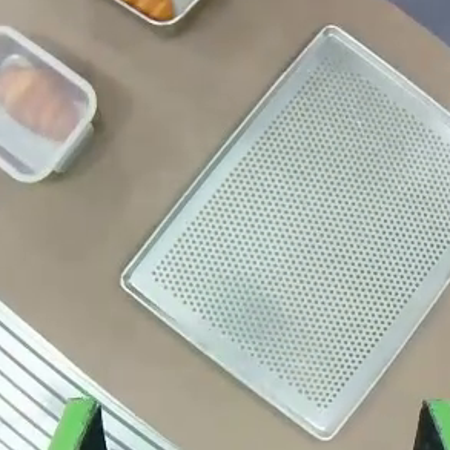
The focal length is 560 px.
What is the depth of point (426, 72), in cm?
65.4
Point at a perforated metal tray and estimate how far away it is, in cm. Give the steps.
Location: (327, 225)
Edge pixels: (220, 364), (429, 98)
Size in pixels = sqrt((429 - 220)^2 + (364 - 98)^2) = 338 px
Real size ≈ 40.7 cm
Distance from the camera = focal length * real size / size in pixels = 560 * 40.7 / 338 = 67.4 cm
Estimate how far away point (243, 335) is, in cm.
63.0
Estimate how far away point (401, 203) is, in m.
0.643
